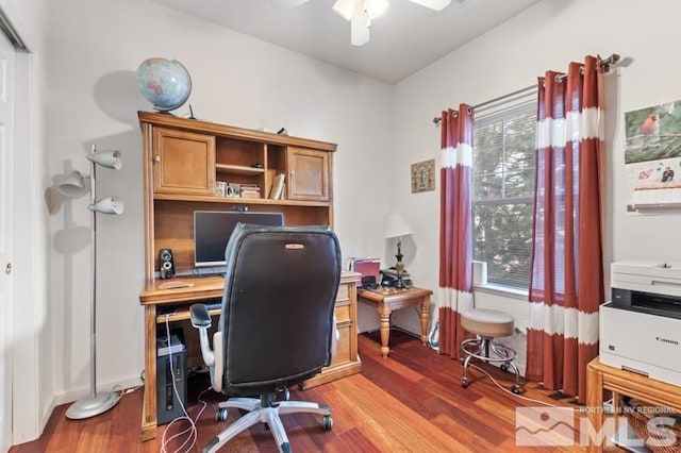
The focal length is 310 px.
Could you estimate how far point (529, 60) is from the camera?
90.9 inches

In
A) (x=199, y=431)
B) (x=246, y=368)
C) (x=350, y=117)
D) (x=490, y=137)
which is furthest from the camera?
(x=350, y=117)

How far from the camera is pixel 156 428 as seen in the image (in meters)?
1.73

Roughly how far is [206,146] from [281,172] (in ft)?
2.04

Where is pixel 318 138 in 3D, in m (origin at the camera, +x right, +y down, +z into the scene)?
(-0.22, -0.87, 3.08)

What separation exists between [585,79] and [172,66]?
260 cm

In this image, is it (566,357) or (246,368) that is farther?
(566,357)

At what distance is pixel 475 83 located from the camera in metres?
2.68

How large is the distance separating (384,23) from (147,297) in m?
2.60

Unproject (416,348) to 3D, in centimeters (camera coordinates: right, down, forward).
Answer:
(71, 114, 291)

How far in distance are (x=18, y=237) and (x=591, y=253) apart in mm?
3245

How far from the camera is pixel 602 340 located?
1572 mm

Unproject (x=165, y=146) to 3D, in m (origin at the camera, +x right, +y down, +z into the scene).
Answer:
(-1.16, -0.53, 2.06)

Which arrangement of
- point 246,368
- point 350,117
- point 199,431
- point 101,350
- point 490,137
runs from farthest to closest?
point 350,117
point 490,137
point 101,350
point 199,431
point 246,368

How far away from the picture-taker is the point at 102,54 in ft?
6.95

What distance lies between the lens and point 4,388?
1.56 meters

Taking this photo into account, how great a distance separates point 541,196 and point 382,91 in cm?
212

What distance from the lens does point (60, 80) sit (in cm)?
200

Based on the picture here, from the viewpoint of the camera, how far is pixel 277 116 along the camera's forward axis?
282cm

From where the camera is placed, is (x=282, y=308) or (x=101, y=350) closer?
(x=282, y=308)

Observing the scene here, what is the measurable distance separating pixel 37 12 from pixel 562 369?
393 centimetres

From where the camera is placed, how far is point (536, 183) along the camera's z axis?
85.6 inches

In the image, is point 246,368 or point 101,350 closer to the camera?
point 246,368
